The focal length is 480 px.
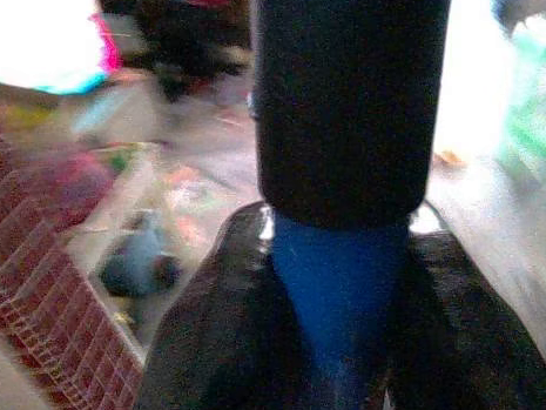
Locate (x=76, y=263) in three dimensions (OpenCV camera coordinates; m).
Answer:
(-0.357, 0.107, 0.887)

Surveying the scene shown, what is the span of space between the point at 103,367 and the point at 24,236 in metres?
0.30

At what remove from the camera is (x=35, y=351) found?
76.5 centimetres

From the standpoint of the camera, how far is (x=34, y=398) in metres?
0.87

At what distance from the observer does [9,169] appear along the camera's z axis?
2.506 feet

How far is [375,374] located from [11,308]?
773mm

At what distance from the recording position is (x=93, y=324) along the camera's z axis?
91.1cm

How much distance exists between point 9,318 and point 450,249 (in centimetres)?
79.3

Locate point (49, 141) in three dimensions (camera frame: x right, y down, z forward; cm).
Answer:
(-51.1, -14.6, 111.1)

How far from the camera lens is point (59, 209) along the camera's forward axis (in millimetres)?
973

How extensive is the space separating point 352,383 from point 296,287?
21mm

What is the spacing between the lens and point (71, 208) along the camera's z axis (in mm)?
992

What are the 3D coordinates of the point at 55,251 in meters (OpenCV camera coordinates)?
(-0.374, 0.081, 0.840)

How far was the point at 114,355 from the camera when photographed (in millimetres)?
957

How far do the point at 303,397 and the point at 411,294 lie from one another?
0.03 meters

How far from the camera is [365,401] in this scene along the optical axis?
0.258 feet

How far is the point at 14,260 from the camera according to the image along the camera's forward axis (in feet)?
2.44

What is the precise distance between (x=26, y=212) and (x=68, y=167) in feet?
0.80
